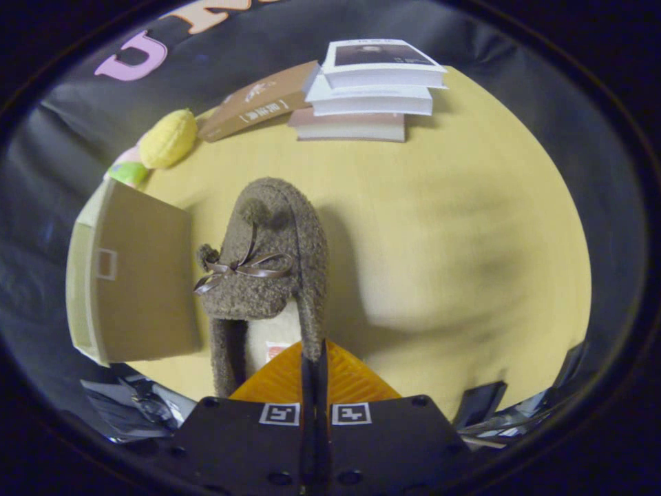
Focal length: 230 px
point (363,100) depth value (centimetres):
23.7
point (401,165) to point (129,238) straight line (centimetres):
37.4
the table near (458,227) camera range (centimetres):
22.2
